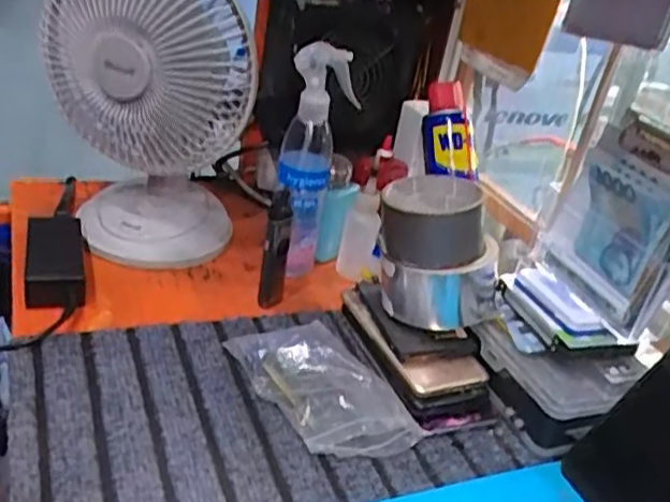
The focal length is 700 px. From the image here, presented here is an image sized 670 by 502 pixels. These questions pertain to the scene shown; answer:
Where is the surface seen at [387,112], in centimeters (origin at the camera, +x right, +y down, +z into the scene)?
(6.2, -16.5, 82.7)

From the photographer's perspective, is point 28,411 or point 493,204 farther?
point 493,204

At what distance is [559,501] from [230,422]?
23.8 centimetres

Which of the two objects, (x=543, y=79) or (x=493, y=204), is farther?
(x=543, y=79)

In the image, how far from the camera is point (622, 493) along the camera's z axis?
0.468 meters

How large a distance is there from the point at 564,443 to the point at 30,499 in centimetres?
36.4

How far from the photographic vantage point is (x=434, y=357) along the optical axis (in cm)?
56.0

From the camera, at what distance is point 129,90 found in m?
0.702

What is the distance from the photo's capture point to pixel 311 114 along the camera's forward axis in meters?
0.666

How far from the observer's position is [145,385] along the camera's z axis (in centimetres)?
52.0

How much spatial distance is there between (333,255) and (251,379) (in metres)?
0.242

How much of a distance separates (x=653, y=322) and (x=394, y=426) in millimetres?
206

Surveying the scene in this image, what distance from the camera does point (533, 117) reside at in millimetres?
1802

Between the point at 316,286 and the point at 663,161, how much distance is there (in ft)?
1.091

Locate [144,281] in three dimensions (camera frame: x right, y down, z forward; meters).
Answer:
(-0.186, 0.030, 0.678)

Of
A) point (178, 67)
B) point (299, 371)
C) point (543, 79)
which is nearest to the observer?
point (299, 371)

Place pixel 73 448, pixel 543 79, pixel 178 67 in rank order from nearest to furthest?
pixel 73 448, pixel 178 67, pixel 543 79

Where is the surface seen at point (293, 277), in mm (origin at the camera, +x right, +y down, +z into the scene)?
(-42, 27, 706)

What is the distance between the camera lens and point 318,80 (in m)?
0.639

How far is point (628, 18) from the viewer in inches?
21.13

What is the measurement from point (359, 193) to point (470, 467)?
311 mm

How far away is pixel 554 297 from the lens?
0.552 metres

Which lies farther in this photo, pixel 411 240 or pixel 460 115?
pixel 460 115
